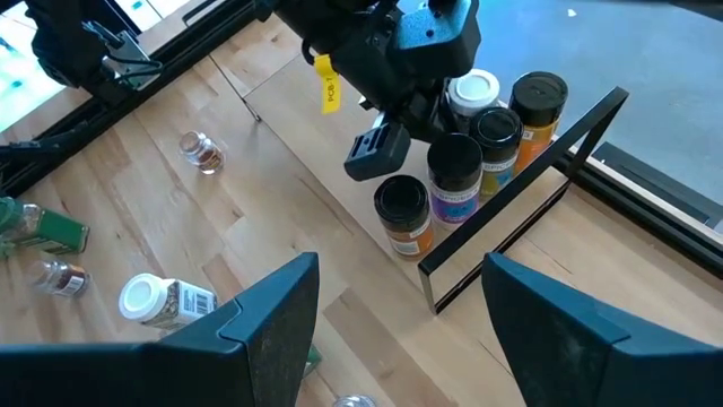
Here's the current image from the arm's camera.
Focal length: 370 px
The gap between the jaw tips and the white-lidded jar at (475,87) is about 0.27m.
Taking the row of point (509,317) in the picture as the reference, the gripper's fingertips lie above it.
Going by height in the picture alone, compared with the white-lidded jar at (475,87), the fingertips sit lower.
